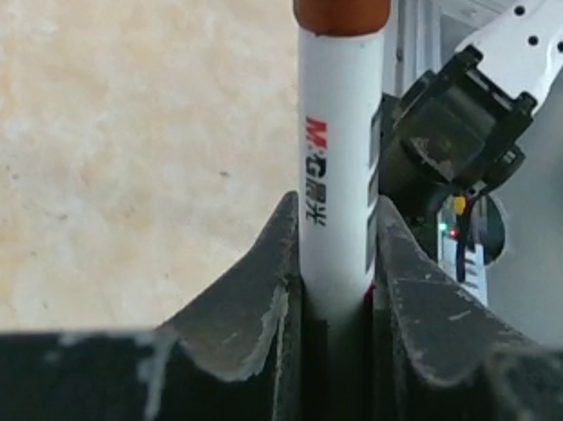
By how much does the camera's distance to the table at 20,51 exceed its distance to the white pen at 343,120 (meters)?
0.427

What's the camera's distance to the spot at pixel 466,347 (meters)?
0.074

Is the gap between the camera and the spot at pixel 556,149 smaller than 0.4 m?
Nope

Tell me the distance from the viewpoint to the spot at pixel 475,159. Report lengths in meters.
0.447

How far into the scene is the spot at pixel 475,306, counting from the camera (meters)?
0.089

